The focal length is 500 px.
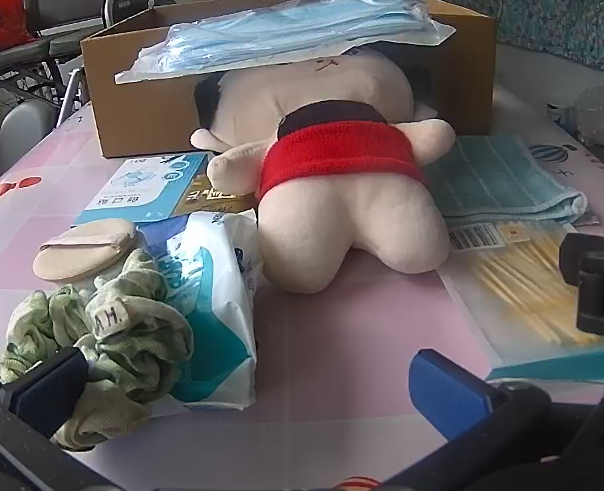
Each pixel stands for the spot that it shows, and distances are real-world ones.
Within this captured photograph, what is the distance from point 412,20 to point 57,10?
1.467m

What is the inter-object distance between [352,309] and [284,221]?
57mm

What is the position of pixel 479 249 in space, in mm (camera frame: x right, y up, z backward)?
(109, -3, -292)

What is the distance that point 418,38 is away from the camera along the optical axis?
300mm

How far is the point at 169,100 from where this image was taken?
41.3 centimetres

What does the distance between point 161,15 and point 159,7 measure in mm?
13

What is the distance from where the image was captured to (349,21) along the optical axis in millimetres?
310

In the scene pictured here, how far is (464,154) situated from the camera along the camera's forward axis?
1.337 feet

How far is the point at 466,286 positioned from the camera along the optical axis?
26.4 centimetres

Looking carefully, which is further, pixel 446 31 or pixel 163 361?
pixel 446 31

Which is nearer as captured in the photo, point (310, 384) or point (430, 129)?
point (310, 384)

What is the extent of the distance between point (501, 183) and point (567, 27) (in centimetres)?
171.2

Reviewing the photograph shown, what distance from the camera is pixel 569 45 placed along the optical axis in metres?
1.630

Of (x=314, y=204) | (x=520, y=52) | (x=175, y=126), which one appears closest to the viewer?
(x=314, y=204)

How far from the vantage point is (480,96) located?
42.0 centimetres

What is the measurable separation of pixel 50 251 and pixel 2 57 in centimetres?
108.8

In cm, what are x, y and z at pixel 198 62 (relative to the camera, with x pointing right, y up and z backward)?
(-6.5, 11.8, -30.1)

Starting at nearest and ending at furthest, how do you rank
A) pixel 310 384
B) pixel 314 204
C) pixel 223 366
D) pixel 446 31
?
pixel 223 366 < pixel 310 384 < pixel 314 204 < pixel 446 31

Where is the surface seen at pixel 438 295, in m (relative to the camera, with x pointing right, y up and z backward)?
(0.074, -0.027, -0.261)

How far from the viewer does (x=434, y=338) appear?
232 mm

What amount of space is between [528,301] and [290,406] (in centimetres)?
13.9

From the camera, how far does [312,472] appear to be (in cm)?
17.6

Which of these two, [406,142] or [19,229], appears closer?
[406,142]
